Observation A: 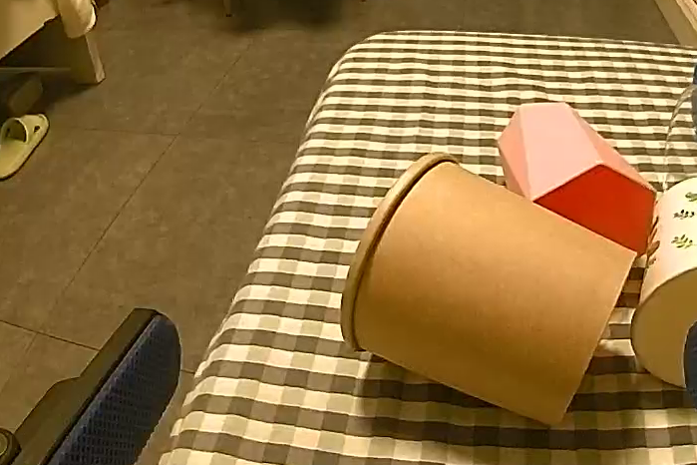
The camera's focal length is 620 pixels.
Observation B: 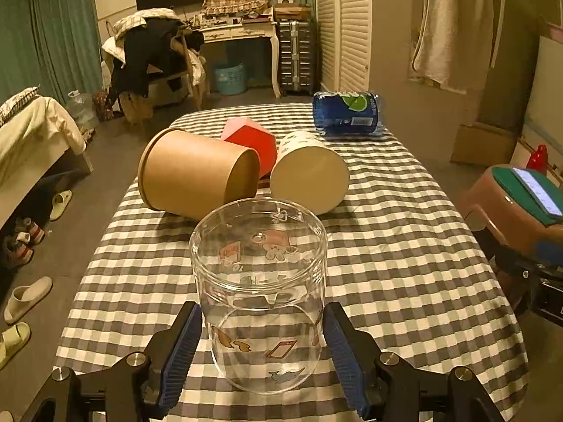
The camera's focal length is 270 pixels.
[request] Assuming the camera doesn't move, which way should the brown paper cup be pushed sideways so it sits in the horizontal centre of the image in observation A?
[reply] Left
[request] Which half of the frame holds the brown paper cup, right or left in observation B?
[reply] Left
